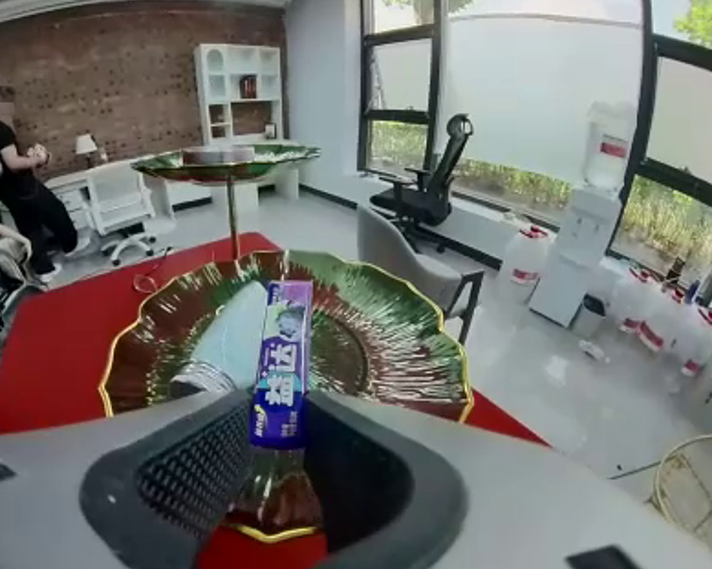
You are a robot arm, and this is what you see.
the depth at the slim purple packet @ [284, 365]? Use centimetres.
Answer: I'd say 11.0 centimetres.
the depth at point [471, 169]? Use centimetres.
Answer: I'd say 253.9 centimetres.
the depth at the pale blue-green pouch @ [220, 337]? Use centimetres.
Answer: I'd say 12.9 centimetres.
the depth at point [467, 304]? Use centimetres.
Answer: I'd say 106.2 centimetres.
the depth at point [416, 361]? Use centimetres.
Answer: I'd say 16.8 centimetres.
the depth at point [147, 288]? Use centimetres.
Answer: I'd say 44.1 centimetres.
